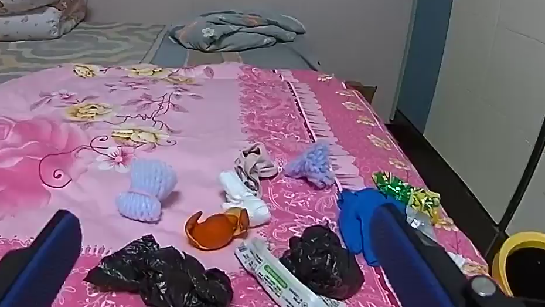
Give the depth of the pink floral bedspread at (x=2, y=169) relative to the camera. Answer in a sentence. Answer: In camera coordinates, the pink floral bedspread has a depth of 44.6 centimetres.
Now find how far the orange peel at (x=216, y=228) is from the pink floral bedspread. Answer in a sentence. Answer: Measured in 3D, the distance from the pink floral bedspread to the orange peel is 32.5 centimetres.
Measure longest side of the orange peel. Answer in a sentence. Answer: The maximum extent of the orange peel is roughly 6.9 centimetres.
